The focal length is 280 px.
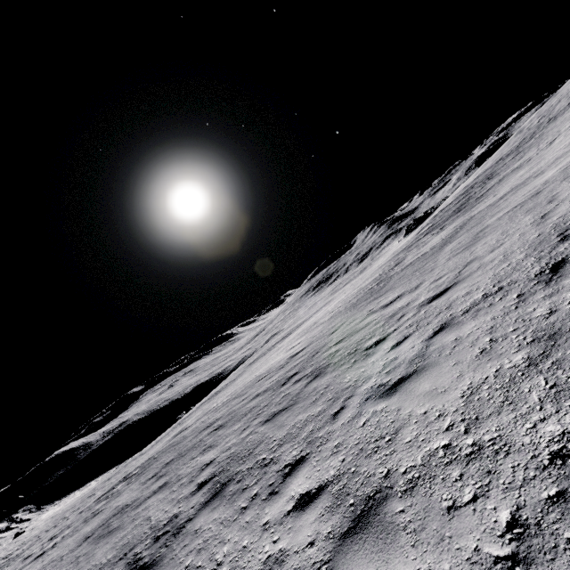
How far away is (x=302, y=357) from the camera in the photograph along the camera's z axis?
41.8ft

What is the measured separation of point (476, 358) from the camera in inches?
166

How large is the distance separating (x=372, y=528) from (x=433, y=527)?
0.66 m

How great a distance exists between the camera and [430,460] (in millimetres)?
3139

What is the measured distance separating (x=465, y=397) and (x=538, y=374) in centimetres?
83

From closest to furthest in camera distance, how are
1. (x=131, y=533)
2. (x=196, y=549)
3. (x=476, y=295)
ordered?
(x=196, y=549)
(x=476, y=295)
(x=131, y=533)

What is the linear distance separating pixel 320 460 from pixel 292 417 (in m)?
2.53

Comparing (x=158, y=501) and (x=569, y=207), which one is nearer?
(x=569, y=207)

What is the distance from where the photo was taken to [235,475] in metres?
6.21

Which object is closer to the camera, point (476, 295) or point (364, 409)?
point (364, 409)

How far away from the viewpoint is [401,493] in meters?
3.02

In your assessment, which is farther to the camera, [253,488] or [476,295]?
[476,295]

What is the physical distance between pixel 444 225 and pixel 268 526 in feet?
74.6

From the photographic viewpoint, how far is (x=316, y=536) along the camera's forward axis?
3275 millimetres

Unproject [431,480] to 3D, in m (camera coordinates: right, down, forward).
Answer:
(1.50, 2.00, 2.91)

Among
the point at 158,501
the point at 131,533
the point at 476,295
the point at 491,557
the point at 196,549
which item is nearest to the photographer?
the point at 491,557

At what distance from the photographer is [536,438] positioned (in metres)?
2.56

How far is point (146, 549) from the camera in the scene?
5.73 m

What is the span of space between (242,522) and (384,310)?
26.9 feet

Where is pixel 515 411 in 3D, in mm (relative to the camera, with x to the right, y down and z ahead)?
(2401, 1314, 2973)

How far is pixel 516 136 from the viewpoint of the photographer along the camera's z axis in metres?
45.8

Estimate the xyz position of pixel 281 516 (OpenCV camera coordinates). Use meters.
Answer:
(-0.04, 3.27, 4.03)

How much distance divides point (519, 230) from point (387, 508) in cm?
882
